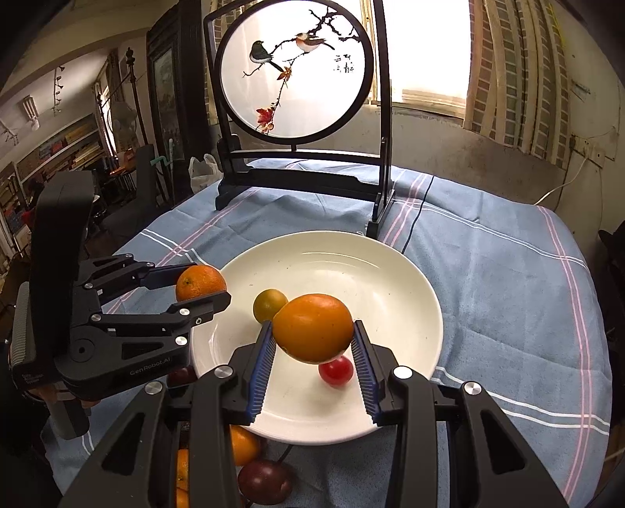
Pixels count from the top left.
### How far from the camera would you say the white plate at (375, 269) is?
29.1 centimeters

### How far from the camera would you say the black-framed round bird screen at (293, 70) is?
30.1 centimeters

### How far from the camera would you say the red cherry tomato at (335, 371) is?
18.5 centimeters

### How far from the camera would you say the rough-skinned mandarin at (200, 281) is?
17.4 centimeters

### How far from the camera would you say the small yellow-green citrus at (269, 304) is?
23.3 centimeters

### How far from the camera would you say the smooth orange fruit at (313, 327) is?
10.3 centimeters

